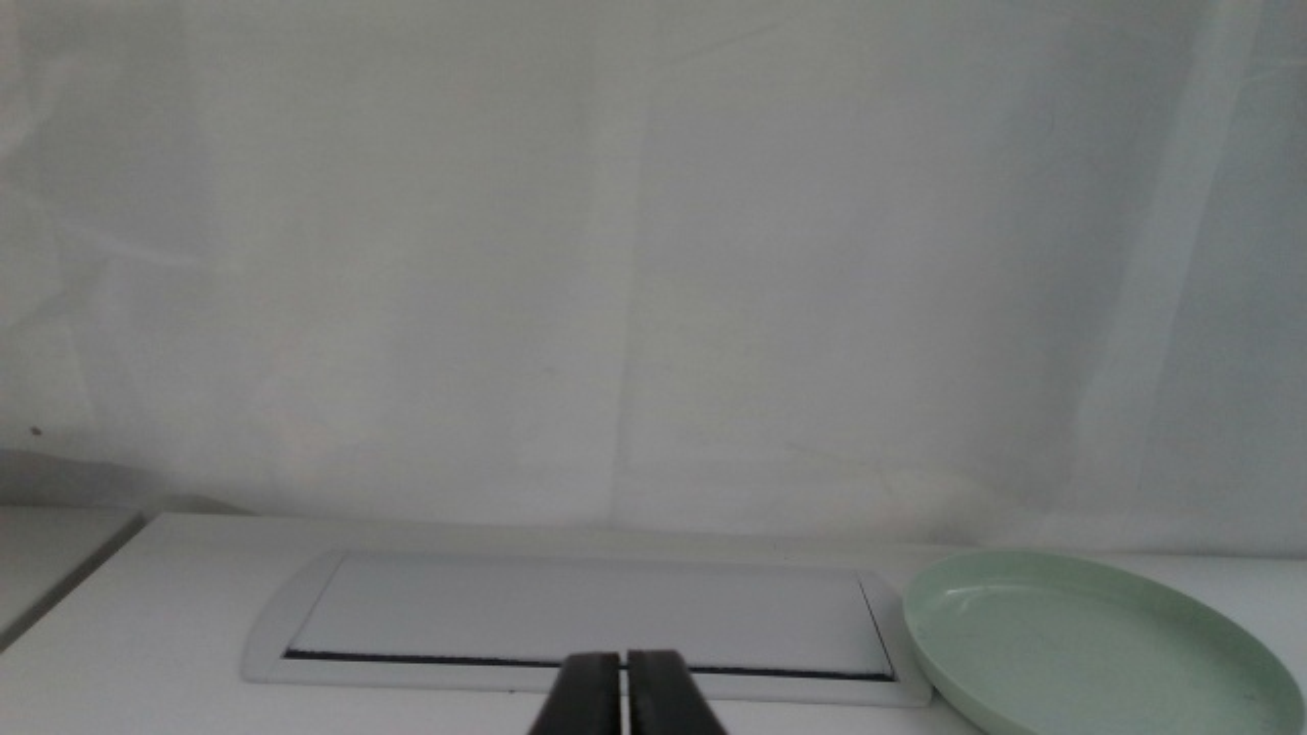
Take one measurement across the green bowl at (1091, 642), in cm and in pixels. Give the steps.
Actual size ≈ 16.7 cm
Edge pixels: (913, 643), (1261, 643)
Size in the image = 1261 - 913 = 348 px
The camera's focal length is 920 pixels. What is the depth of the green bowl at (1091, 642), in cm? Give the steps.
Distance = focal length × actual size / size in the image = 920 × 16.7 / 348 = 44.1 cm
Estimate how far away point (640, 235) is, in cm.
50.8
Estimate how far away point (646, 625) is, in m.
0.48
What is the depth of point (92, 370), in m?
0.55
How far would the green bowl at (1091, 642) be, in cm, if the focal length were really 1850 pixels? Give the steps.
Distance = focal length × actual size / size in the image = 1850 × 16.7 / 348 = 88.8 cm
